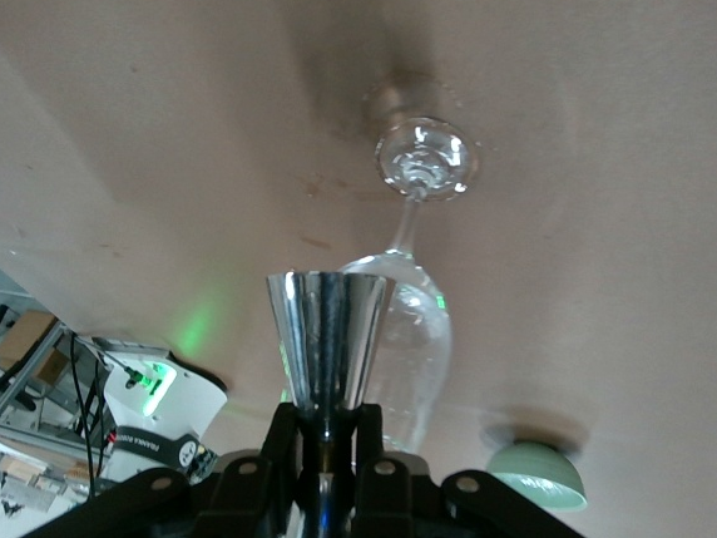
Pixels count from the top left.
1. Q: distance between the cup seen at <329, 330> and point <28, 80>?
36.8 cm
2. Compared with the cup seen at <329, 330>, is point <24, 118> closer to the camera?
Nope
3. Could you estimate how much farther point <123, 296> is from the camera than point <639, 195>?
33.4 cm
4. Depth reading at point <28, 80>?
36.5 cm
